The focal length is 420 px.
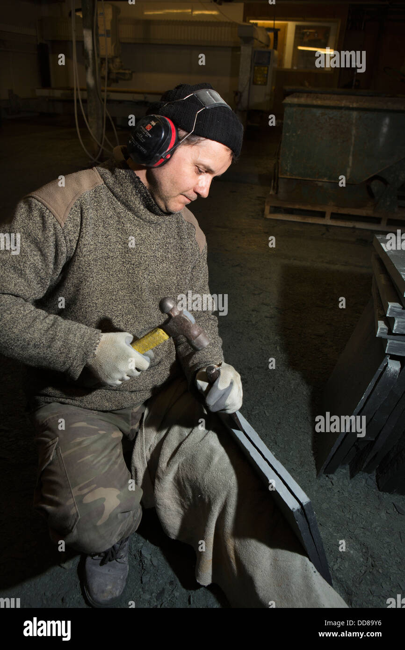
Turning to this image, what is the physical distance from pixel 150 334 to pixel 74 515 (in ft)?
1.98

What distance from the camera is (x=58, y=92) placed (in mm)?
10789

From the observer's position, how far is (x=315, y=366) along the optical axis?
9.12ft

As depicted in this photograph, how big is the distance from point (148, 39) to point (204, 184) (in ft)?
41.1

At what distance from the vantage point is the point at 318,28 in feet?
43.4

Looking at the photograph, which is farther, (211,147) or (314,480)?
(314,480)

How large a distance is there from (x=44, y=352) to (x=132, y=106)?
10547mm

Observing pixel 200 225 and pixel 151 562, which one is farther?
pixel 200 225

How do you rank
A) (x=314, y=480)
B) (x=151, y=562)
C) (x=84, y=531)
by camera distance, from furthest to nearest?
1. (x=314, y=480)
2. (x=151, y=562)
3. (x=84, y=531)

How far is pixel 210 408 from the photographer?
146 cm

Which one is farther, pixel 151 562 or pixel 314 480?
pixel 314 480

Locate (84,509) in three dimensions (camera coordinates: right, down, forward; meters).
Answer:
(-0.37, 0.57, 1.30)

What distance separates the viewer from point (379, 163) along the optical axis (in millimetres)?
4828

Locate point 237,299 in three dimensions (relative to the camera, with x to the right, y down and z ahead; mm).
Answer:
(301, -220, 3609)

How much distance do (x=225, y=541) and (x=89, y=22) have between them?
7.66 meters

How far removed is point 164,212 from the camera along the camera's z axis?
4.73 ft

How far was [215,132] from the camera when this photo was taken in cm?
131

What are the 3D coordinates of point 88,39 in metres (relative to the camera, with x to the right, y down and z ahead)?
(-1.83, -4.58, 6.69)

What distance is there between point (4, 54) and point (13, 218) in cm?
1398

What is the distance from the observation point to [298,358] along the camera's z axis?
2855mm

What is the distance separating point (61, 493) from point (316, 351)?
2066 millimetres

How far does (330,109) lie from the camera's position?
475cm

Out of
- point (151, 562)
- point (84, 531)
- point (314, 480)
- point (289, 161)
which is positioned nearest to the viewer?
point (84, 531)
